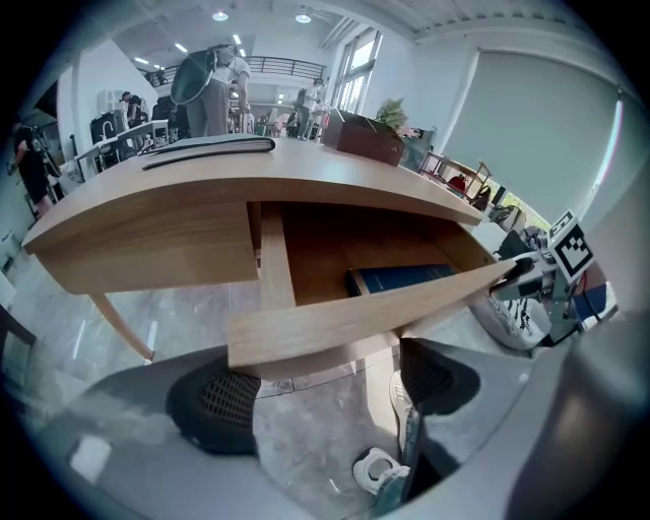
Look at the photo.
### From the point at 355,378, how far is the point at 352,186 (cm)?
47.6 centimetres

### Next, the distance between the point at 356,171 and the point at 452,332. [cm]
77.5 centimetres

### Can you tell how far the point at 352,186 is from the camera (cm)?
9.7 centimetres

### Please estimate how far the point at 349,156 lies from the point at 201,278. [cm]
31.3 centimetres

